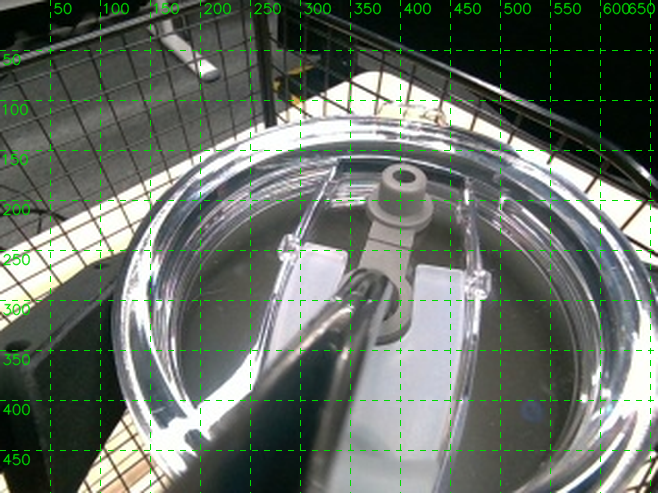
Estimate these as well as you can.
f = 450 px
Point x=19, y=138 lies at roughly 1.4 m from the camera.
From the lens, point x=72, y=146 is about 1.4 m away.
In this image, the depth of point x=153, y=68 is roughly 1.6 m.
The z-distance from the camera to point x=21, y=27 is 1.7 m.
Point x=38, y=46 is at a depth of 1.7 m.
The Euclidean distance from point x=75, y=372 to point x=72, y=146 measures 1.5 m.
